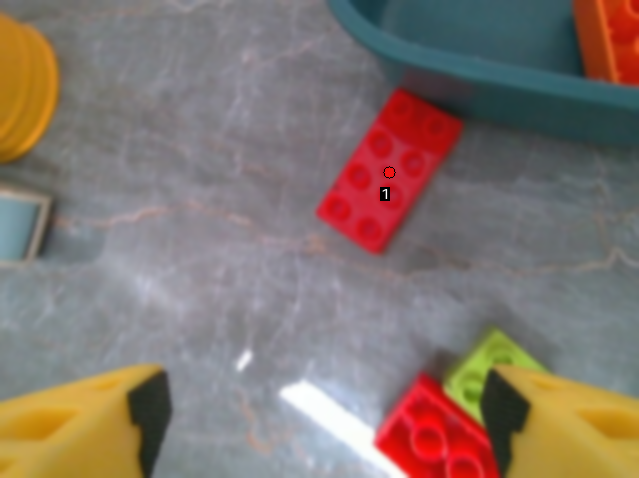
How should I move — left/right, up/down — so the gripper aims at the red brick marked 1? Right 2.7 centimeters and up 2.6 centimeters
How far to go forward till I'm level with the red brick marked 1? 8.6 centimeters
